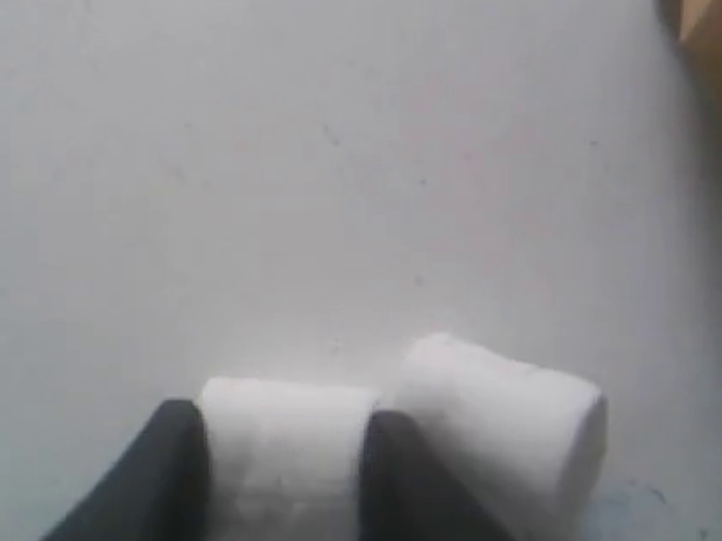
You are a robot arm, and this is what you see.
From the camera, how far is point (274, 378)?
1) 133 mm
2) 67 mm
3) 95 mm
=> 1) 133 mm
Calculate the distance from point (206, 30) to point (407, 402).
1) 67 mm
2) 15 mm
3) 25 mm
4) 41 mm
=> 1) 67 mm
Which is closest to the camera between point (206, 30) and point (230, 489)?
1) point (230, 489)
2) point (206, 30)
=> 1) point (230, 489)
